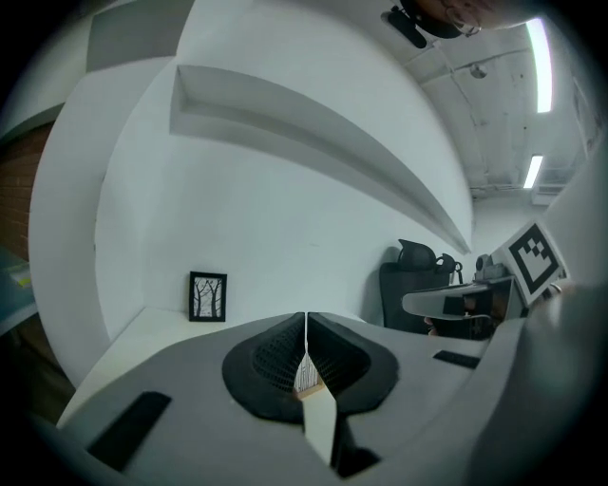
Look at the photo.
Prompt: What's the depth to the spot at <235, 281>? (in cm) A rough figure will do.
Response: 43

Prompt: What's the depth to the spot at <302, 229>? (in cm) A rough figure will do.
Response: 52

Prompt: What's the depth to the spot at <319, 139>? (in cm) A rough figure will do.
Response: 52

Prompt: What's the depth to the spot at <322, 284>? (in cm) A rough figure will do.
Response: 58

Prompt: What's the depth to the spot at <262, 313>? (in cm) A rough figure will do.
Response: 47

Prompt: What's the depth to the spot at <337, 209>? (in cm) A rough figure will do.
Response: 58

